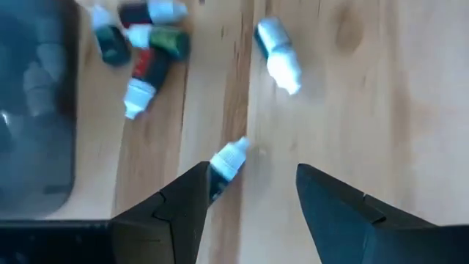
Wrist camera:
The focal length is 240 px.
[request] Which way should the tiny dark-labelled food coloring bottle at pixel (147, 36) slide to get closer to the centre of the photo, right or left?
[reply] right
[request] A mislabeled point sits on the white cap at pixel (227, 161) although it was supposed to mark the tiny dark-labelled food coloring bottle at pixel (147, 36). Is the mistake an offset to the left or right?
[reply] right
